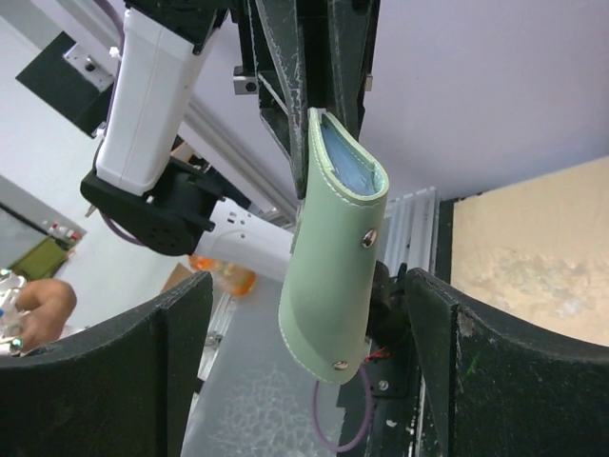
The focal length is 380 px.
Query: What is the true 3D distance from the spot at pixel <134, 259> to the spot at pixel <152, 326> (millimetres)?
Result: 2779 mm
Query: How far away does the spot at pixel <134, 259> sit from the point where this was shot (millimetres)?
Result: 2596 mm
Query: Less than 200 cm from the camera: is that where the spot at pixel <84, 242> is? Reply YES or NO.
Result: NO
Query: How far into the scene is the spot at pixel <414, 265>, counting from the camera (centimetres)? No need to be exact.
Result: 64 cm
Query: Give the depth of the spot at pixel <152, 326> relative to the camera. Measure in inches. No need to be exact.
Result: 4 in
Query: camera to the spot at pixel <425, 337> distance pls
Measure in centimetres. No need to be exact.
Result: 12 cm
